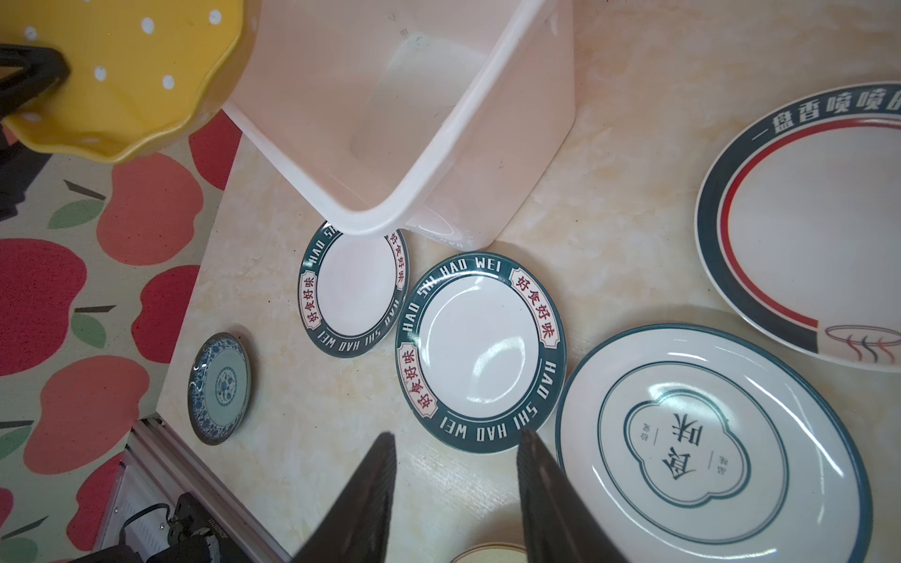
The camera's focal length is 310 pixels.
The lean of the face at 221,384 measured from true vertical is 89 deg.
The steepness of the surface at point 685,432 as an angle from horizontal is 1 deg.
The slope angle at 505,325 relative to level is 1 deg.
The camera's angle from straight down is 28 deg.
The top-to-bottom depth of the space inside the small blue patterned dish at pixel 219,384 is 12 mm.
